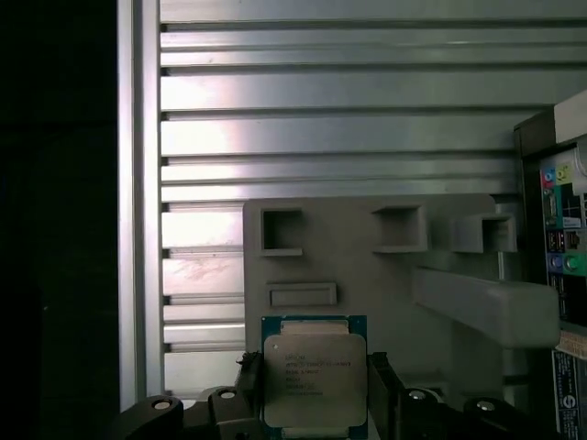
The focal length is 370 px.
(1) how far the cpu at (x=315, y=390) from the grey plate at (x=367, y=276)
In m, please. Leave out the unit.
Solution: 0.170
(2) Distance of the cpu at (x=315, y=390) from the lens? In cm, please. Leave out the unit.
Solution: 14.8
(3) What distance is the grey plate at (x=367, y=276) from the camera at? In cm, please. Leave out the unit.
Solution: 30.7
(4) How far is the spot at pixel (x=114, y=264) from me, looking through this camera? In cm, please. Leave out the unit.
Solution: 111.8
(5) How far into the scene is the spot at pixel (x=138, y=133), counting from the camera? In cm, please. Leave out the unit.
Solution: 31.5
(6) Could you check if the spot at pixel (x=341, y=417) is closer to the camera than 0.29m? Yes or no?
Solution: yes
